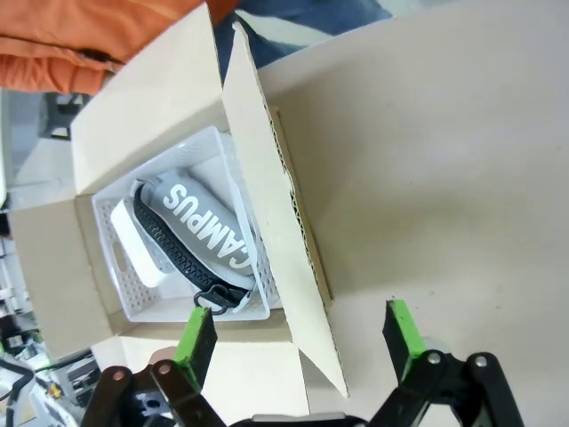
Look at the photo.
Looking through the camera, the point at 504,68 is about 25.4 centimetres away.
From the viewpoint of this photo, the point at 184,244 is 35.2 centimetres away.
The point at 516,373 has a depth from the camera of 28.7 centimetres.
